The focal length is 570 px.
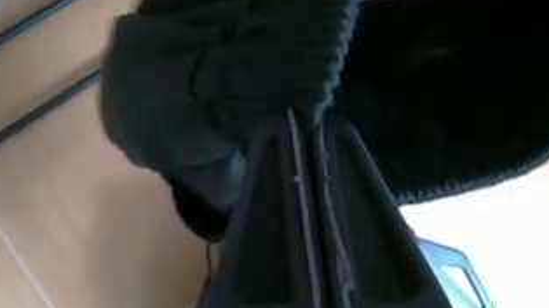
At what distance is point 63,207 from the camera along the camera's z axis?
45.49 inches

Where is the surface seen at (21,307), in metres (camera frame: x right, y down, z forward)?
(-0.503, 0.305, 1.118)

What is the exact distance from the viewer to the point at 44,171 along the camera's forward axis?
45.49 inches

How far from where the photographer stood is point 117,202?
117.6 cm

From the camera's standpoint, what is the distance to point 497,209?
1.35 meters

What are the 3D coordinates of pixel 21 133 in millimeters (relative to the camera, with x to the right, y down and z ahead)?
(-516, -43, 1153)

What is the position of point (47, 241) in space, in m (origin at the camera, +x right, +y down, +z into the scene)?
(-0.459, 0.177, 1.143)

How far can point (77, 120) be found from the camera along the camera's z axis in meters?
1.18

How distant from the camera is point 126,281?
1.16 m

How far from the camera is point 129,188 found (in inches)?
46.58

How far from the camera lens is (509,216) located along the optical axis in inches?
53.25

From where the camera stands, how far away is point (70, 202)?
3.801ft
